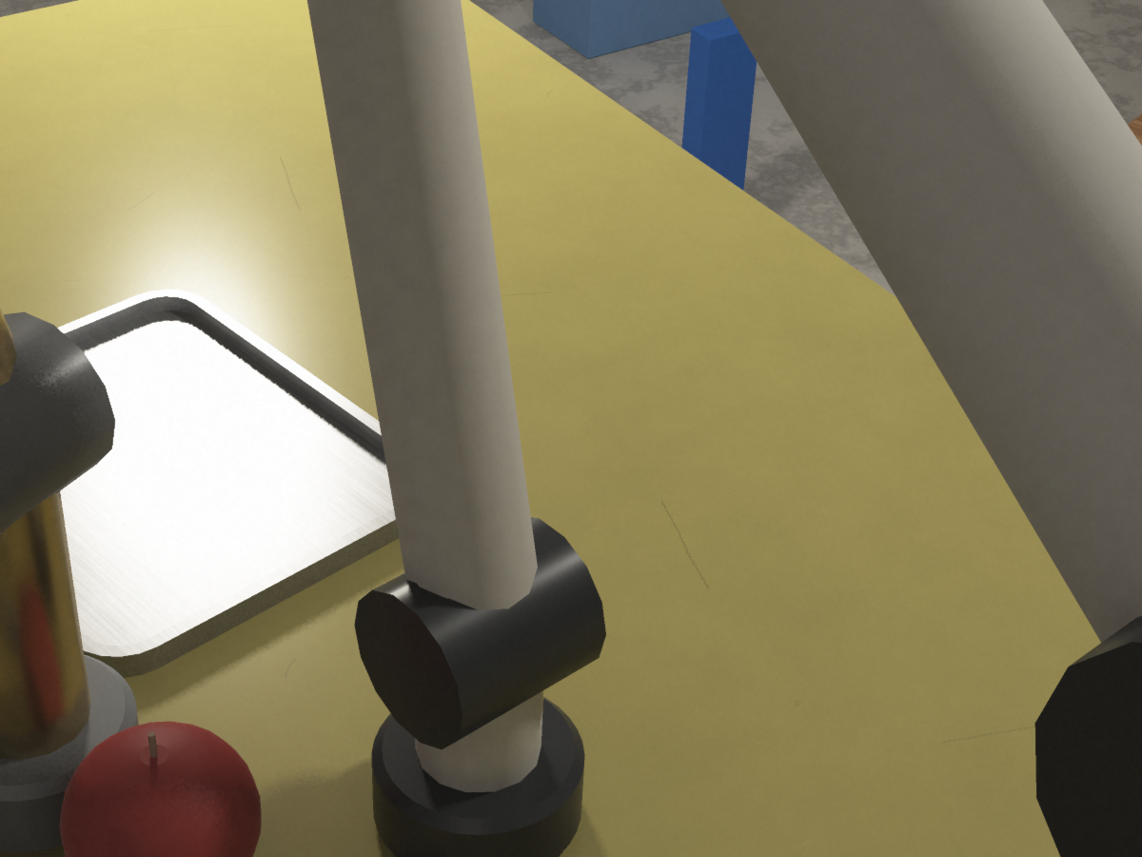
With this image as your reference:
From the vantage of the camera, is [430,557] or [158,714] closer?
[430,557]

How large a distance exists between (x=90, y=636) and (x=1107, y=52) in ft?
9.264

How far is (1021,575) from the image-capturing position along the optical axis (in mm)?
887

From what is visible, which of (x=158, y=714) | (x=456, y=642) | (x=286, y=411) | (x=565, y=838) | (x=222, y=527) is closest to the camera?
(x=456, y=642)

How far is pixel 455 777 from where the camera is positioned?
0.718m

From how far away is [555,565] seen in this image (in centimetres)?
69.4

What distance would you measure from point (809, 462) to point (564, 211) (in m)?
0.259

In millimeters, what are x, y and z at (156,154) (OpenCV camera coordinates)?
(-245, -162, 1168)

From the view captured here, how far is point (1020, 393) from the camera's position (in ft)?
0.993

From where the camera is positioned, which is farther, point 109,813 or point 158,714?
point 158,714

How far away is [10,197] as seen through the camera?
3.680 ft

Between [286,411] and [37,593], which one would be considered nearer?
[37,593]

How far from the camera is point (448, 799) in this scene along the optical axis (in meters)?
0.718

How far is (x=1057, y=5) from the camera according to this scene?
3.475m

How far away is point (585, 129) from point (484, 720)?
60.4 cm

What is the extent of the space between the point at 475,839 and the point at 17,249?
20.25 inches

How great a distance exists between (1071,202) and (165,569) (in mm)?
621

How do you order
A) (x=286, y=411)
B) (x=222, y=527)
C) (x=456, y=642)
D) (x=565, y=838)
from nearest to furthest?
(x=456, y=642) < (x=565, y=838) < (x=222, y=527) < (x=286, y=411)

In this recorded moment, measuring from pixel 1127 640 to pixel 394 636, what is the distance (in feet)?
1.430

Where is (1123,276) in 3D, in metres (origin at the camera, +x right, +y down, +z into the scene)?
(0.083, -0.023, 0.298)

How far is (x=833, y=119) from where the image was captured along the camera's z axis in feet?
1.080

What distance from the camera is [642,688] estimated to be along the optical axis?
32.22 inches

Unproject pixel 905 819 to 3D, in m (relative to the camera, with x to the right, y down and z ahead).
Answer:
(0.129, 0.151, 0.766)
